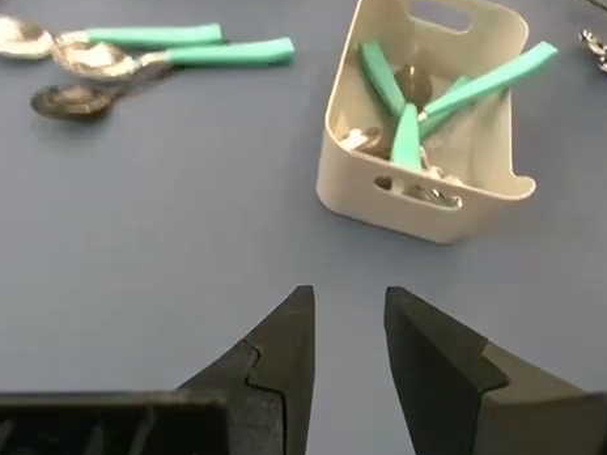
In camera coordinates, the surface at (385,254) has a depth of 31.1 cm.
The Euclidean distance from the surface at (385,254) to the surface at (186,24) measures 27.8 cm.
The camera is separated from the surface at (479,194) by 24.9 cm.
